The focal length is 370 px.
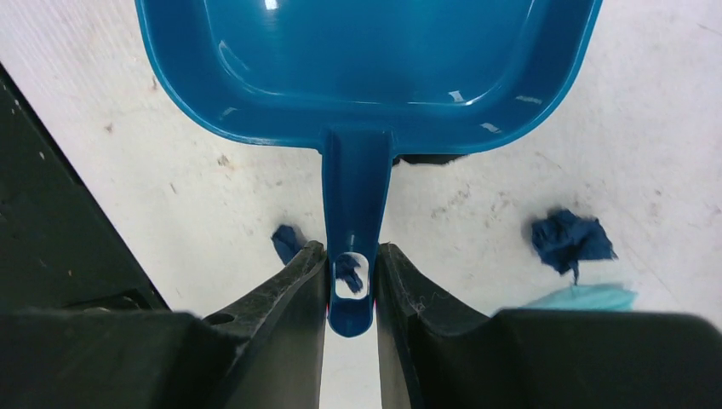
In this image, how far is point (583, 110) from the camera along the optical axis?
214 mm

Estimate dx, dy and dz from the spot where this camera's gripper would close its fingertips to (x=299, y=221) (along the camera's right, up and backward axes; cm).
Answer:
(-3.8, 0.6, -10.7)

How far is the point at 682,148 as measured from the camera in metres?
0.226

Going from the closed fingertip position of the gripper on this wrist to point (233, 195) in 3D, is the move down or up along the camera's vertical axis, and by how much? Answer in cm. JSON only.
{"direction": "up", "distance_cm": 2.4}

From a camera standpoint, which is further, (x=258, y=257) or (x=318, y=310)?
(x=258, y=257)

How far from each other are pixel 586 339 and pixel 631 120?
0.792 feet

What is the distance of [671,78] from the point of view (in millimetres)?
205

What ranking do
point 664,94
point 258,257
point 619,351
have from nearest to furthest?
point 619,351
point 664,94
point 258,257

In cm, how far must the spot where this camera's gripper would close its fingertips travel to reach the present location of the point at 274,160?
10.7

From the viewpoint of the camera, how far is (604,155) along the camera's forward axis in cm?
22.9

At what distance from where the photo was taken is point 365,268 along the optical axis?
12.6cm

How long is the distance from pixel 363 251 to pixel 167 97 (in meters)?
0.163

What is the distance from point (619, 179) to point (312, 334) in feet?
0.770

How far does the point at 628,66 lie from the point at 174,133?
0.867 feet

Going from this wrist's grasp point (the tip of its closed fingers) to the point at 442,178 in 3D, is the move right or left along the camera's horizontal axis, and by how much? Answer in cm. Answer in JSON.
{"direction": "right", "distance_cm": 5.7}

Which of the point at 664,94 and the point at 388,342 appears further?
the point at 664,94

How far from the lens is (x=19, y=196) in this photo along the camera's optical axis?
0.246m

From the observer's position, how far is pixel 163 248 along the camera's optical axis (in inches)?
10.58

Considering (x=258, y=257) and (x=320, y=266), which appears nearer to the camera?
(x=320, y=266)

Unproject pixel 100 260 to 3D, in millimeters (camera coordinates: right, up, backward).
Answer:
(-194, -42, -275)

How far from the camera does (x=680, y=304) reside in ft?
0.968

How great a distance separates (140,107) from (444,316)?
8.60 inches

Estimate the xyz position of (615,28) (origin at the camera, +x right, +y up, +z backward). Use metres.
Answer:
(0.135, 0.092, -0.192)

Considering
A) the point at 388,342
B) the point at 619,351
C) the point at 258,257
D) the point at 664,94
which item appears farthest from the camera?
the point at 258,257

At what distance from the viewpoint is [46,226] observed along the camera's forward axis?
25.8cm

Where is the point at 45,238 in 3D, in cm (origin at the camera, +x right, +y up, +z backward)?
(-22.6, -2.5, -26.3)

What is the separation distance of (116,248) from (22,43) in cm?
14.0
